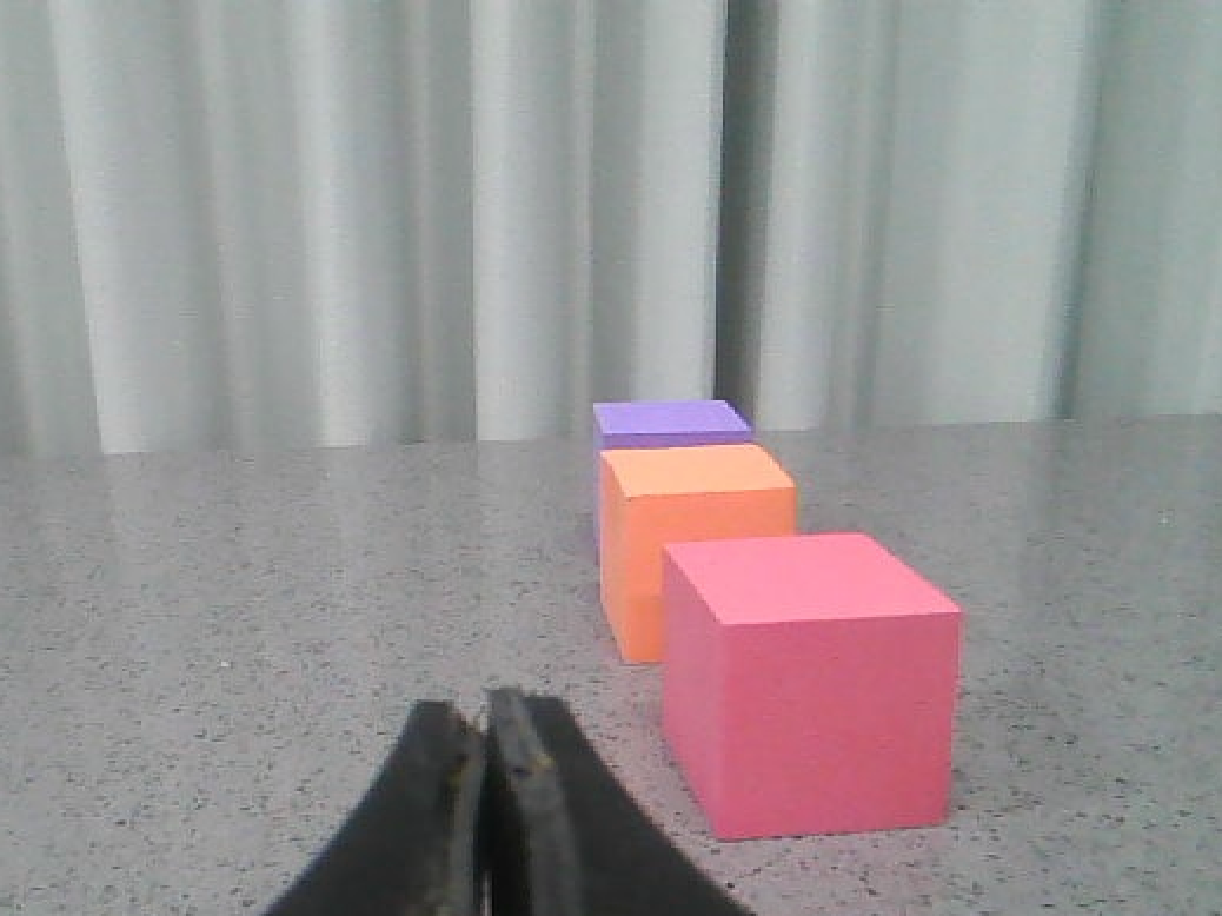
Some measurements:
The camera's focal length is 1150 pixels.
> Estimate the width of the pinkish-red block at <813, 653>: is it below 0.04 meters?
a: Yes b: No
b
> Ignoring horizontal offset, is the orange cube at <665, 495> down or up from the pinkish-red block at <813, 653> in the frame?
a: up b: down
a
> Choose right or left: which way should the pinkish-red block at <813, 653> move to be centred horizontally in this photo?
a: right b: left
b
